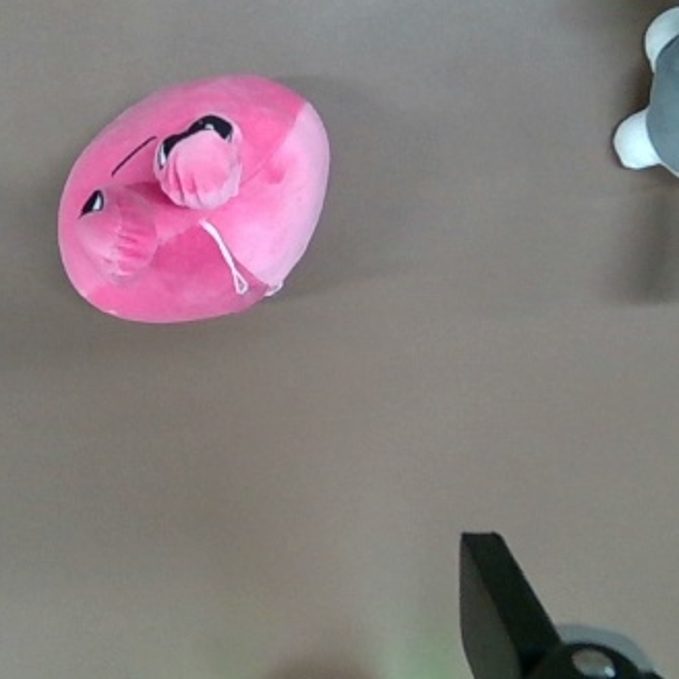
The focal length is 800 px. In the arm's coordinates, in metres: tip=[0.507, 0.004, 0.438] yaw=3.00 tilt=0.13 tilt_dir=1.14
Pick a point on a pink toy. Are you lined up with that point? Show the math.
Pink toy: at (197, 214)
Going straight down, the gripper lands at: (274, 228)
Error right in the image ≈ -0.041 m
Error up in the image ≈ 0.014 m
Image right, in the arm's axes = (cos(yaw), sin(yaw)) = (cos(3.00), sin(3.00)) = (-0.990, 0.141)
Image up, in the arm's axes = (-sin(yaw), cos(yaw)) = (-0.141, -0.990)
Move = error right * image right + error up * image up = -0.041 * (-0.990, 0.141) + 0.014 * (-0.141, -0.990) = (0.039, -0.020) m
Goal = tip + move = (0.507, 0.004) + (0.039, -0.020) = (0.546, -0.016) m
Length of the move = sqrt(0.039^2 + (-0.020)^2) = 0.044 m
Lined up (within 0.02 m)? 0.044 >= 0.02, so no
